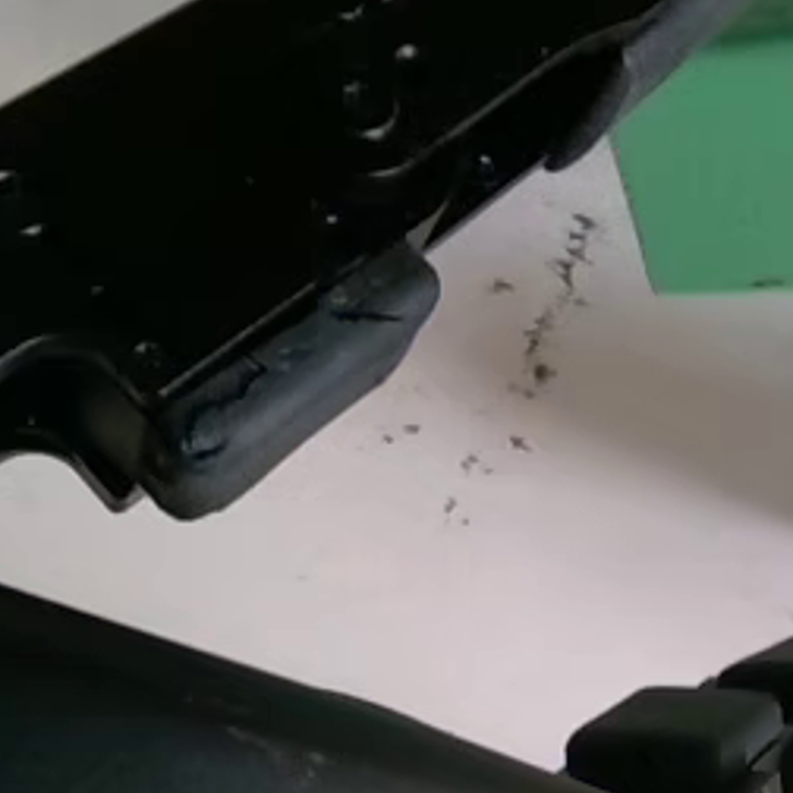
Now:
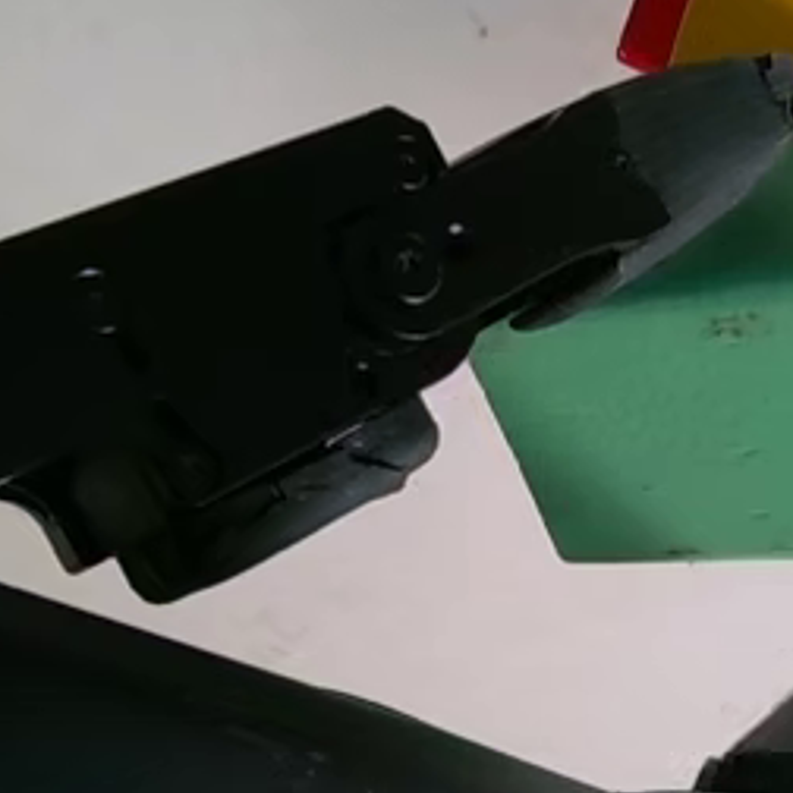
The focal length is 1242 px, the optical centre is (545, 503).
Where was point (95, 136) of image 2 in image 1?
[492, 686]
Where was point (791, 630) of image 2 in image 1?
out of view
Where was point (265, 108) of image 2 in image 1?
[621, 665]
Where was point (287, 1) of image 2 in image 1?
[624, 611]
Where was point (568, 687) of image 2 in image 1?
out of view
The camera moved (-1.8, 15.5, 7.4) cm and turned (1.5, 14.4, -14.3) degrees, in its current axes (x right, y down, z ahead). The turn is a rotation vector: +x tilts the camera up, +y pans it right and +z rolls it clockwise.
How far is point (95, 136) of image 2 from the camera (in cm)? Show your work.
Match in image 1: (492, 686)
Lens distortion: small
Corrected for the turn = (492, 686) rotated by (-1.5, -14.4, 14.3) degrees = (120, 669)
Shift in y = 669 − 136 = 533 px
Pixels from centre = 669 − 503 = 166 px
Depth = (focal length × move down − pixels from centre × move ahead) / shift = (1242 × 15.5 − 166 × 7.4) / 533 = (19251 − 1228.4) / 533 = 18022.6 / 533 = 33.8 cm
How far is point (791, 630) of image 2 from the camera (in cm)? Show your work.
Match in image 1: out of view, so can't triangulate
Depth by eye ≈ 39.1 cm
